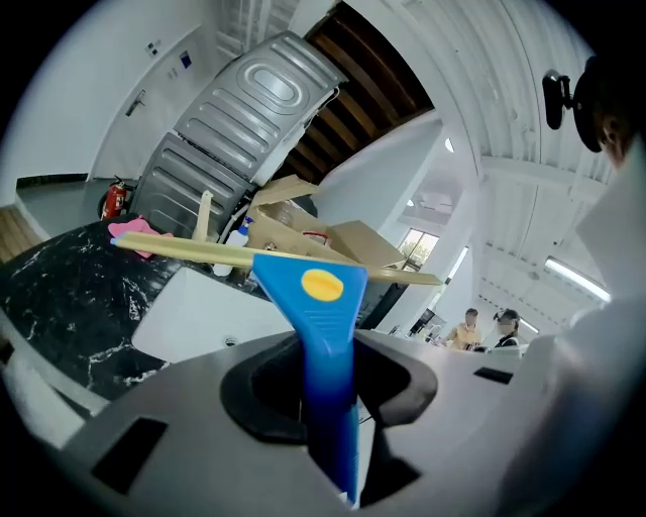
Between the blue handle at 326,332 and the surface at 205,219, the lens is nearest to the blue handle at 326,332.
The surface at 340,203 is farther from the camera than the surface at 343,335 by 1472 mm.
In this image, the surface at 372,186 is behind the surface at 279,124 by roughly 712 mm.
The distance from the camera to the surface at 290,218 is 792 mm.
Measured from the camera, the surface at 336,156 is 1757 mm away.
